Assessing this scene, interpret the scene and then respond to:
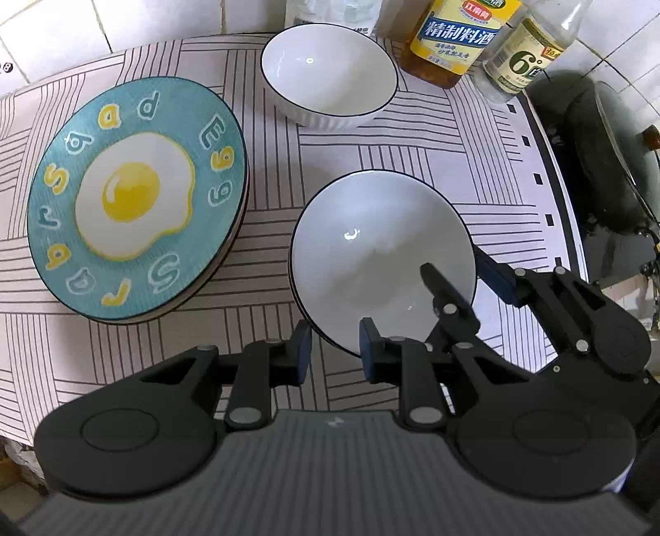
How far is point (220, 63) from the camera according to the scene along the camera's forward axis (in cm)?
26.1

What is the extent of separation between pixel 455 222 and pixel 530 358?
0.731 ft

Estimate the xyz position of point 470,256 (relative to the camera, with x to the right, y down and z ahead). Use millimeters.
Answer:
(83, -1, 171)

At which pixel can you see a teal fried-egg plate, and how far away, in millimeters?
(136, 198), 201 millimeters

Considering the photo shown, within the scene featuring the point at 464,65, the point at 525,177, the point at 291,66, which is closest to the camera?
the point at 291,66

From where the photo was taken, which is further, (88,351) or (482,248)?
(482,248)

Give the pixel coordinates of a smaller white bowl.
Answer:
(330, 74)

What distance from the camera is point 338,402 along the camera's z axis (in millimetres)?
227

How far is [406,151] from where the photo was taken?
284 millimetres

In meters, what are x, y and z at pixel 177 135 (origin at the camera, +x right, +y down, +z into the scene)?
(-0.126, -0.100, 0.214)

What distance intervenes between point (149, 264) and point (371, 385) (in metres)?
0.197

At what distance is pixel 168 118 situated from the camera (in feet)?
0.692

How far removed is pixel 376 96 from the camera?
240mm

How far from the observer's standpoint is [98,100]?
0.182 m

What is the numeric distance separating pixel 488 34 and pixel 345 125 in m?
0.192

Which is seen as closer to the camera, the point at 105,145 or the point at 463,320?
the point at 463,320

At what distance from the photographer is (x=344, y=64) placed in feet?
0.827

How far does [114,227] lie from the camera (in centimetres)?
19.3

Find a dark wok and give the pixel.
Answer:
(606, 157)

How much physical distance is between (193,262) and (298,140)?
147mm
